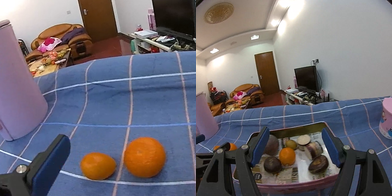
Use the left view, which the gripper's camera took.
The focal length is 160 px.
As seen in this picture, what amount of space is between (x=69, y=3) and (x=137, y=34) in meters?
2.614

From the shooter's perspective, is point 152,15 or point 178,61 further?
point 152,15

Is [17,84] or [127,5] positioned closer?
[17,84]

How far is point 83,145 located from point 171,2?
172.1 cm

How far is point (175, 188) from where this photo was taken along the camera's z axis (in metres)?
0.130

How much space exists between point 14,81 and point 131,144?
23.4 centimetres

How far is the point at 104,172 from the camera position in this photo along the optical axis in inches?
6.28

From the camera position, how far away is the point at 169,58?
0.820 ft

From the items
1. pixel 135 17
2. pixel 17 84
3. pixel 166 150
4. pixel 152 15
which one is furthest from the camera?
pixel 135 17

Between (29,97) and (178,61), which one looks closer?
(178,61)

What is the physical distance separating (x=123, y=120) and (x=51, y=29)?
12.790 feet

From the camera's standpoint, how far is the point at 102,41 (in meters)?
4.117

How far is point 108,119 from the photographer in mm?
255

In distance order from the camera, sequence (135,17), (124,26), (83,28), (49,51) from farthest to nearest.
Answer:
(124,26) → (83,28) → (49,51) → (135,17)

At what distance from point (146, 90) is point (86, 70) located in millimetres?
133

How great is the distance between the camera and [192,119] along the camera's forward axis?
0.197m

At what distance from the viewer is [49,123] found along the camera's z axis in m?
0.299

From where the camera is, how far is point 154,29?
196.2 cm

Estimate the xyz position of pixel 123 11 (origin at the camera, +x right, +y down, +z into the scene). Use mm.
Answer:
(530, -2093, 3280)

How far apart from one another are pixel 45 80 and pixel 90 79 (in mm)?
143

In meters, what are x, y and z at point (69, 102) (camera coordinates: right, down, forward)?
(-0.060, 0.010, 0.325)

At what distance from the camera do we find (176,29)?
4.676 ft

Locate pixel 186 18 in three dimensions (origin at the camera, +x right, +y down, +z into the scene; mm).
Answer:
(835, -793, 1181)
